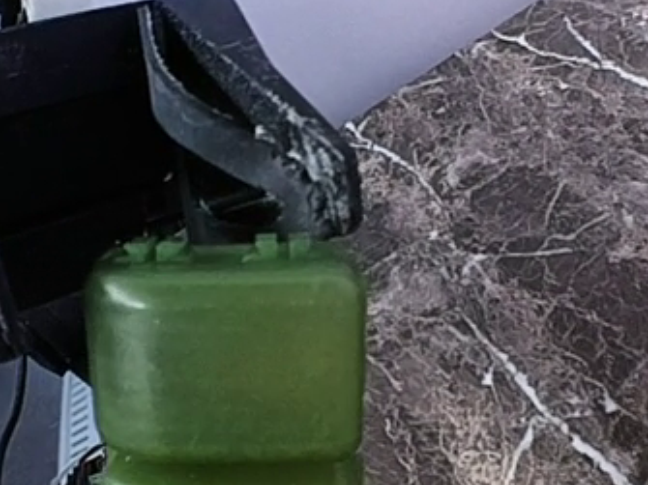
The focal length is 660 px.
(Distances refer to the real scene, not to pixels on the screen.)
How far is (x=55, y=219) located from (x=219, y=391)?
0.087 m

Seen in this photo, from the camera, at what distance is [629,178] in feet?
1.288

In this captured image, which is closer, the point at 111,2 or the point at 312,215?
the point at 312,215

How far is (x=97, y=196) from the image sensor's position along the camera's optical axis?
15.2 centimetres

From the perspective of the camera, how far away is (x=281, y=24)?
0.572m

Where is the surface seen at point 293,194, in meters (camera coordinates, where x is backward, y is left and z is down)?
(-0.110, 0.005, -0.008)

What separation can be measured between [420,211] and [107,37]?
1.149ft

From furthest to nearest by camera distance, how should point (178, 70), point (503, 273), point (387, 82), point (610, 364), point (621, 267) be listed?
point (387, 82) → point (503, 273) → point (621, 267) → point (610, 364) → point (178, 70)

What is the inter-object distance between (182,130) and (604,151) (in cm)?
36.3

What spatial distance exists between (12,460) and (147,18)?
470 millimetres

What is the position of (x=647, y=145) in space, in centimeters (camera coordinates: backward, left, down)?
(-40.1, -21.5, -6.0)

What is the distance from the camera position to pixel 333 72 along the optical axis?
24.08 inches

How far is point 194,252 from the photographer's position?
0.088m

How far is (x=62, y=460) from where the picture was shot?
458 mm

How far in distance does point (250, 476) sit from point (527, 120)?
17.43 inches

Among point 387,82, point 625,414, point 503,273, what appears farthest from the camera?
point 387,82

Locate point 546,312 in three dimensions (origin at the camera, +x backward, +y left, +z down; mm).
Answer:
(-363, -127, 40)

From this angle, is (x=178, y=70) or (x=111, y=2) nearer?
(x=178, y=70)

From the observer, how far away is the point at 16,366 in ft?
1.889

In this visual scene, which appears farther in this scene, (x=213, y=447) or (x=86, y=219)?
(x=86, y=219)

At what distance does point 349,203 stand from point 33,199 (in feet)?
0.266

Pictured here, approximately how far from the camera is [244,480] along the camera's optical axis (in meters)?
0.082

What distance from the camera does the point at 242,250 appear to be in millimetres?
88
